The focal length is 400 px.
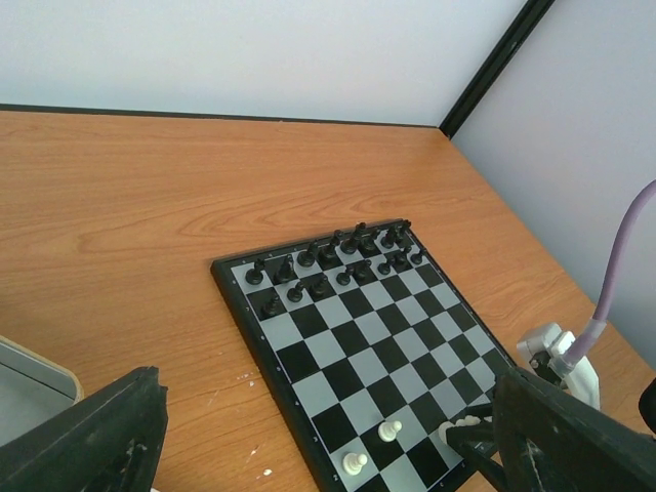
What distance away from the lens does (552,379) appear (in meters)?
0.282

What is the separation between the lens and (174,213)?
0.434 metres

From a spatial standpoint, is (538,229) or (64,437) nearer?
(64,437)

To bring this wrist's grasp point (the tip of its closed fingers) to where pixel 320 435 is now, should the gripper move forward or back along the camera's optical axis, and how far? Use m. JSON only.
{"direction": "forward", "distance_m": 0.232}

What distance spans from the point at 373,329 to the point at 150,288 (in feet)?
0.730

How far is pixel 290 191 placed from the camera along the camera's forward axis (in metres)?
0.532

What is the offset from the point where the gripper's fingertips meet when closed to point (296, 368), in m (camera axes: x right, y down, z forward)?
(-0.026, 0.073, 0.262)

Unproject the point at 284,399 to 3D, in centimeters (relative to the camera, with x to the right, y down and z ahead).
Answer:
(-3.4, 12.8, 33.7)

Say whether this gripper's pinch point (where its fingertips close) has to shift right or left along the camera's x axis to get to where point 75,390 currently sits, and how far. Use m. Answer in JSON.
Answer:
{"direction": "left", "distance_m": 0.164}

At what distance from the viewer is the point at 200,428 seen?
1.019 feet

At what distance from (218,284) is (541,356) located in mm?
284

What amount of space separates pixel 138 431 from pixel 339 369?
0.301 m

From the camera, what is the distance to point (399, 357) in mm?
407

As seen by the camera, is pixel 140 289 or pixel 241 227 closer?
pixel 140 289

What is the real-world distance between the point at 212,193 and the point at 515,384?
43.6 centimetres

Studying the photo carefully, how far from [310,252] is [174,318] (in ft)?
0.502

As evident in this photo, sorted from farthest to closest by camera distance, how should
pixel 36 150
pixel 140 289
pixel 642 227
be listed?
pixel 642 227 → pixel 36 150 → pixel 140 289

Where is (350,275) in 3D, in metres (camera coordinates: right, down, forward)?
(0.028, 0.031, 0.450)

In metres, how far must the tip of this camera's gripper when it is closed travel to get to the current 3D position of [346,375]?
0.289

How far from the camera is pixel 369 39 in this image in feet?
2.042

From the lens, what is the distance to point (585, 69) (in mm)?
677

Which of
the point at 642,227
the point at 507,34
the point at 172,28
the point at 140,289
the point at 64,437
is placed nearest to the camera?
the point at 64,437

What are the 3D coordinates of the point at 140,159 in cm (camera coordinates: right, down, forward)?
(-21.5, -10.2, 46.6)

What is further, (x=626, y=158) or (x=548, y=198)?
(x=548, y=198)

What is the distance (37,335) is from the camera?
0.308 metres

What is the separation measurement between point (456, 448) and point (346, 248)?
232 mm

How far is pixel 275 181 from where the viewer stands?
532 millimetres
